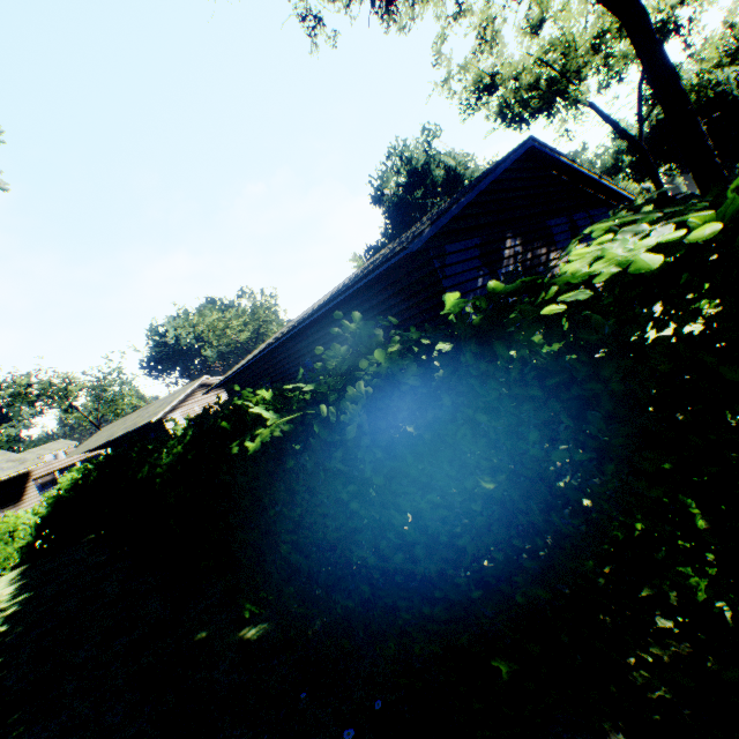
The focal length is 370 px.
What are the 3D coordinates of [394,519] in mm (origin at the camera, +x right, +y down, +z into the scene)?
(166, 999, 2469)

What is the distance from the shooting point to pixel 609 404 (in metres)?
1.19

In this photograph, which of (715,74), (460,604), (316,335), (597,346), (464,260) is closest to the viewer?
(597,346)

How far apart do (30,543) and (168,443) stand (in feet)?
62.4

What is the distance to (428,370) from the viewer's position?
2.14 metres

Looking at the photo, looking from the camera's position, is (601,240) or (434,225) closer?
(601,240)

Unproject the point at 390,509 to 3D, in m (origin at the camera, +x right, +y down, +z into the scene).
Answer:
(0.14, 0.93, 2.44)

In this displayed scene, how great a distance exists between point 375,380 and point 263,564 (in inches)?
160

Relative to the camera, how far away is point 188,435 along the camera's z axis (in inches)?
203

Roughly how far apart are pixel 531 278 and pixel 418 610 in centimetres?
207

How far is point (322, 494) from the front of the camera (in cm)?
310

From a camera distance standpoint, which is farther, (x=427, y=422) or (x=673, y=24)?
(x=673, y=24)

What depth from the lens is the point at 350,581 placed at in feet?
10.1

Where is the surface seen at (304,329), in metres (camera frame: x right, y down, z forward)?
(-2.29, -1.40, 12.98)

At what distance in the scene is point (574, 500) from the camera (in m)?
1.89

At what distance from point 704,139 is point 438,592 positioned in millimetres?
12921

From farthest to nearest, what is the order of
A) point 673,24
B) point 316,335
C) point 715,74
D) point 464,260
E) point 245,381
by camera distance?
1. point 715,74
2. point 673,24
3. point 245,381
4. point 316,335
5. point 464,260

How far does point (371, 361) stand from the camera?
232 centimetres

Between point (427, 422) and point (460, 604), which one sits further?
point (460, 604)

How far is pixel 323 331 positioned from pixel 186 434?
7.65m

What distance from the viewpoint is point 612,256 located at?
3.80 ft

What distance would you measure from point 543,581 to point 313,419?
75.8 inches

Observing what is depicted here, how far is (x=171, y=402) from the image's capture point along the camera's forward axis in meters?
32.6
